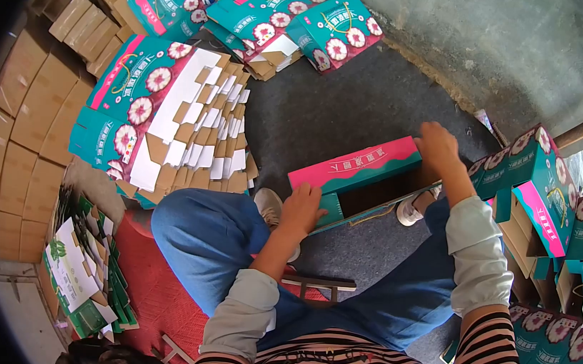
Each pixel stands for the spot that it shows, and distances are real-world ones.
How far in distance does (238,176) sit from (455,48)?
997 mm

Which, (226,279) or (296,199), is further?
(296,199)

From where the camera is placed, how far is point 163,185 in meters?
0.545

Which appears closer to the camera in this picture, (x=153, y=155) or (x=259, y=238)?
(x=259, y=238)

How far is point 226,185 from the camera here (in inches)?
26.30

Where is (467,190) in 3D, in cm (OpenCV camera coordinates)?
(27.6, 1.5, 26.6)

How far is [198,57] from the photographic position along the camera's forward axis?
581mm

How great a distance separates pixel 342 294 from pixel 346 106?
0.689 meters

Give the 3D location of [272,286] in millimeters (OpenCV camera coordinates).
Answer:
(-33, 167, 326)

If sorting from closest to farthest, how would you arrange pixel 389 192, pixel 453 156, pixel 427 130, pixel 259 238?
pixel 453 156 < pixel 427 130 < pixel 259 238 < pixel 389 192

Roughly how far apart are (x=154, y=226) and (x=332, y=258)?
55.6 cm

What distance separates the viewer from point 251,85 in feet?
2.791

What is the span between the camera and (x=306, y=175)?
49.2 centimetres

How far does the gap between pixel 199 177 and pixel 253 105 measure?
0.391 meters

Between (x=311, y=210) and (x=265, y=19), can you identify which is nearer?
(x=311, y=210)

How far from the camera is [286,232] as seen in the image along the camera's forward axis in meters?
0.385

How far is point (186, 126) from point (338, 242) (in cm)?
59.8

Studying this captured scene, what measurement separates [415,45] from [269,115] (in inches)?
29.51

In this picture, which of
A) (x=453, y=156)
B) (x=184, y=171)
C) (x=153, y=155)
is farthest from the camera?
(x=184, y=171)

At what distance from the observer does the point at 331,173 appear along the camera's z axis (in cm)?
48.8

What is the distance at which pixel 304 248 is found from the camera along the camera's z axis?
70.2cm

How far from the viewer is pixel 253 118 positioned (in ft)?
2.722

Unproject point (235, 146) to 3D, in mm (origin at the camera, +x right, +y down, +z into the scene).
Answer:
(-184, -116, 701)
